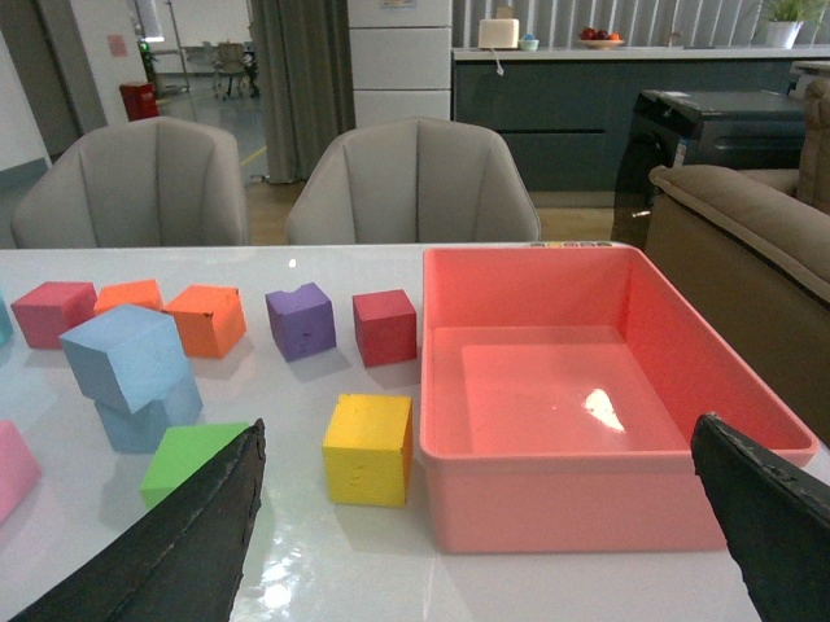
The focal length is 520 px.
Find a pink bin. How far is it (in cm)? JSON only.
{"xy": [610, 486], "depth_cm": 32.1}
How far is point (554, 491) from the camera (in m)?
0.324
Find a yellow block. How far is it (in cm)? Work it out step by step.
Location: (370, 447)
Endpoints: (367, 394), (367, 504)
Span in the image = 504 - 394 = 110 px
Actual span ≈ 8.6 cm
Depth = focal length * actual span / span in the image = 520 * 8.6 / 110 = 40.7 cm
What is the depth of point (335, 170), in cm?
102.1
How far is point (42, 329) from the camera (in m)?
0.594
